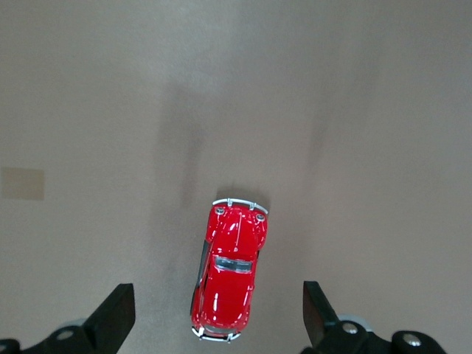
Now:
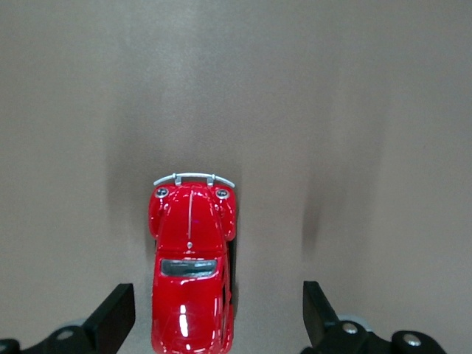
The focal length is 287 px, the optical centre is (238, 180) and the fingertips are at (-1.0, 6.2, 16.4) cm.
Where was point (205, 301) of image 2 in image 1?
[240, 289]
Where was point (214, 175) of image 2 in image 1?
[255, 204]
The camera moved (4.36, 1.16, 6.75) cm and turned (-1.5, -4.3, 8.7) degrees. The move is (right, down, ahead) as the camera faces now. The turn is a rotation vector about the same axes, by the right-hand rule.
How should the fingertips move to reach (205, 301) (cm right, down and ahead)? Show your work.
In image 1: (240, 289)
Lens distortion: small
With the camera's turn undone = (240, 289) rotated by (1.5, 4.3, -8.7) degrees = (277, 278)
Parallax in x = 277 - 205 = 72 px
Pixels from centre = 277 - 238 = 39 px
Depth = (focal length * move right - pixels from centre * move ahead) / parallax = (287 * 4.36 - 39 * 6.75) / 72 = (1251.32 - 263.25) / 72 = 988.07 / 72 = 13.7 cm
Right of the camera = (x - centre x) * depth / focal length = (205 - 238) * 13.7 / 287 = -1.6 cm
Down from the camera = (y - centre y) * depth / focal length = (301 - 180) * 13.7 / 287 = 5.8 cm
Offset = (right, down, depth) - fingertips = (-1.6, 5.8, 13.7) - (-1.0, 6.2, 16.4) = (-0.6, -0.4, -2.7) cm
Between the fingers? maybe
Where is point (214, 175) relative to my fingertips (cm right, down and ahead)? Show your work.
In image 1: (255, 204)
Lens distortion: small
With the camera's turn undone = (255, 204) rotated by (1.5, 4.3, -8.7) degrees = (280, 192)
Parallax in x = 280 - 214 = 66 px
Pixels from centre = 280 - 238 = 42 px
Depth = (focal length * move right - pixels from centre * move ahead) / parallax = (287 * 4.36 - 42 * 6.75) / 66 = (1251.32 - 283.5) / 66 = 967.82 / 66 = 14.7 cm
Right of the camera = (x - centre x) * depth / focal length = (214 - 238) * 14.7 / 287 = -1.2 cm
Down from the camera = (y - centre y) * depth / focal length = (175 - 180) * 14.7 / 287 = -0.3 cm
Offset = (right, down, depth) - fingertips = (-1.2, -0.3, 14.7) - (-1.0, 6.2, 16.4) = (-0.2, -6.5, -1.7) cm
Between the fingers? no
